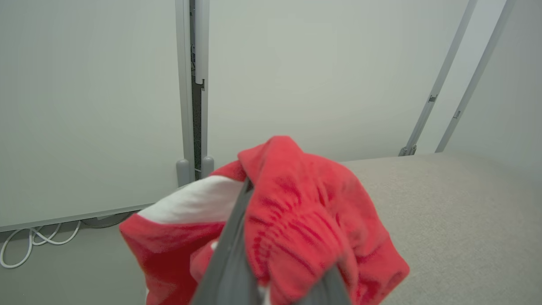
In this image, the depth of the surface at (x=42, y=167) is roughly 55.4cm.
In this image, the depth of the surface at (x=285, y=81) is roughly 69.8cm.
In this image, the depth of the surface at (x=259, y=192) is roughly 7.2cm.
In this image, the depth of the surface at (x=130, y=226) is roughly 10.7cm.
In this image, the depth of the surface at (x=413, y=19) is roughly 74.5cm.
In this image, the depth of the surface at (x=491, y=59) is roughly 80.9cm.
In this image, the depth of the surface at (x=427, y=63) is roughly 88.2cm.
Measured in 3D, the distance from the surface at (x=427, y=63) to the surface at (x=259, y=192) is 111.9cm.
